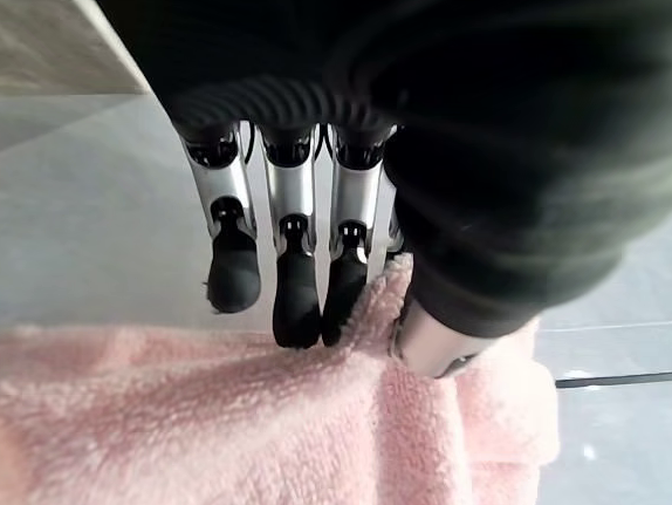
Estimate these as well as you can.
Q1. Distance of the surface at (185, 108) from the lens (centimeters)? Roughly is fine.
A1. about 8 cm

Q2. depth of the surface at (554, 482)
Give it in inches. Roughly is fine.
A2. about 12 in

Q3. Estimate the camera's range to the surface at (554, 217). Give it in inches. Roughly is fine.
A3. about 2 in

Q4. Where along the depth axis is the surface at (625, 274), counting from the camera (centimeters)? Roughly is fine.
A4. about 33 cm

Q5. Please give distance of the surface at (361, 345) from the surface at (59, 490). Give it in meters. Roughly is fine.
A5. about 0.13 m

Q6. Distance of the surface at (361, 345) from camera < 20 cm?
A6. yes

